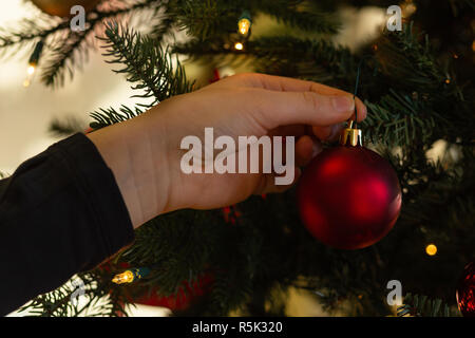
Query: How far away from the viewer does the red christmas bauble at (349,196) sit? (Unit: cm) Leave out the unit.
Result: 29.7
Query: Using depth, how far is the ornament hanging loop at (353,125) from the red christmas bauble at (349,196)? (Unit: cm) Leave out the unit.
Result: 5.5
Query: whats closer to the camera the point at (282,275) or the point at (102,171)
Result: point at (102,171)
